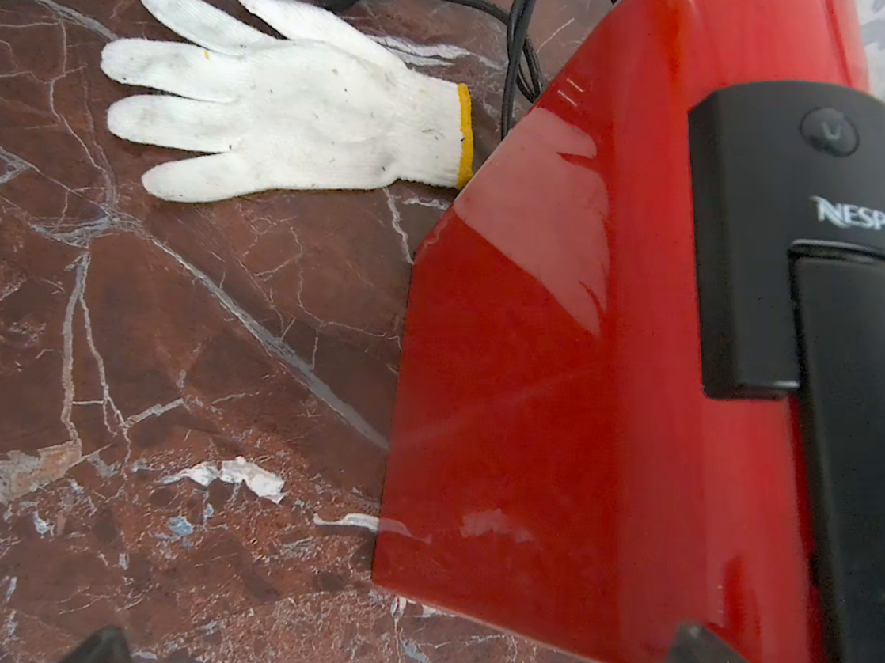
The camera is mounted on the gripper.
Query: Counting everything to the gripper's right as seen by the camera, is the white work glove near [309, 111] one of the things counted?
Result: no
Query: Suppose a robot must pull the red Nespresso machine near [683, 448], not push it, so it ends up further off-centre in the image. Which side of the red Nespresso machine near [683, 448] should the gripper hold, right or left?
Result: right
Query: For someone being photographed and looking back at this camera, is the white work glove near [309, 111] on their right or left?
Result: right
